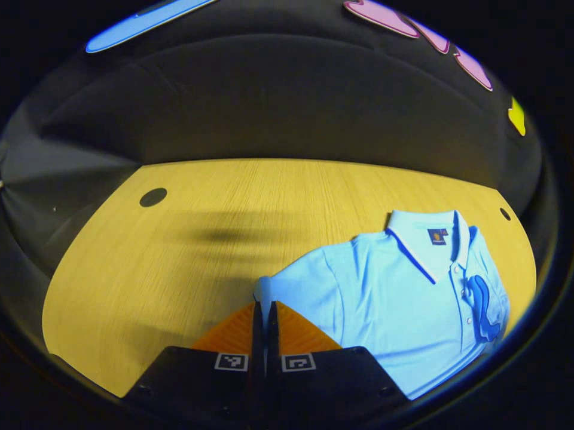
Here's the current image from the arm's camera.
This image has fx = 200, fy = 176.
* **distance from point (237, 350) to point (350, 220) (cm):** 19.5
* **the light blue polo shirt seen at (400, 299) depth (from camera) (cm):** 14.4
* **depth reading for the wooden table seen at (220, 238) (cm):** 20.0
